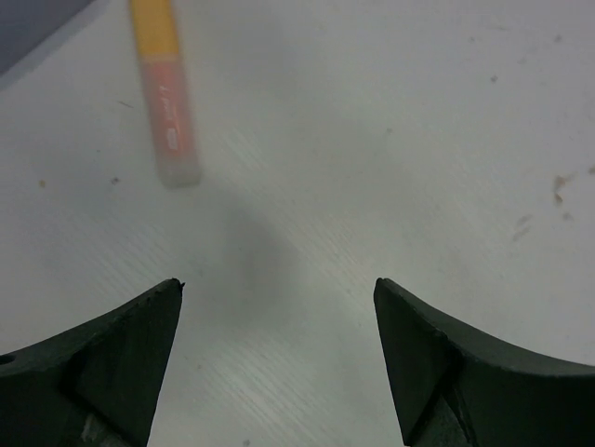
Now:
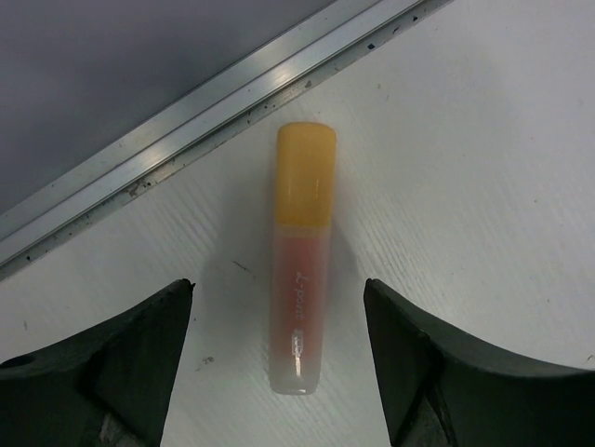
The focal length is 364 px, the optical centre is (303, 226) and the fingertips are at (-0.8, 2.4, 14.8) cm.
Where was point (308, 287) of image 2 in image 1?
[170, 96]
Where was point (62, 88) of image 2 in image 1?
out of view
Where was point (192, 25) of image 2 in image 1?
out of view
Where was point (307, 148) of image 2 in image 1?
out of view
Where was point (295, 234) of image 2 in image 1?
[154, 58]
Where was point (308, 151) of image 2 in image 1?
out of view
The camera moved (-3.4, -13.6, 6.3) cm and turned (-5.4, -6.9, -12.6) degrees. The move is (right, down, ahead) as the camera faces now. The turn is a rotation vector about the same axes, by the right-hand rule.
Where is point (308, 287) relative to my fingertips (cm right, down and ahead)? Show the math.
Match in image 1: (170, 96)
Lens distortion: small
Corrected for the turn = (170, 96) rotated by (5.4, 6.9, 12.6) degrees = (248, 39)
Parallax in y = 39 - 287 = -248 px
Pixels from centre = 39 - 226 = -187 px
Depth = (focal length · move down - pixels from centre · move ahead) / parallax = (364 · (-13.6) - (-187) · 6.3) / (-248) = (-4950.4 - (-1178.1)) / (-248) = -3772.3 / (-248) = 15.2 cm
Right of the camera = (x - centre x) · depth / focal length = (308 - 303) · 15.2 / 364 = 0.2 cm
Down from the camera = (y - centre y) · depth / focal length = (287 - 226) · 15.2 / 364 = 2.5 cm
From the fingertips = (right, down, depth) - fingertips = (0.2, 2.5, 15.2) - (-0.8, 2.4, 14.8) = (1.0, 0.1, 0.4) cm
Between the fingers? yes
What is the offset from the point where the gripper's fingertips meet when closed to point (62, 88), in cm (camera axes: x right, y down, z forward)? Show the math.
Match in image 1: out of view, so can't triangulate
Depth by eye ≈ 13.9 cm
Right of the camera ≈ -9.3 cm
Down from the camera ≈ -5.4 cm
From the fingertips = (right, down, depth) - fingertips = (-9.3, -5.4, 13.9) - (-0.8, 2.4, 14.8) = (-8.5, -7.8, -0.9) cm
Between the fingers? no
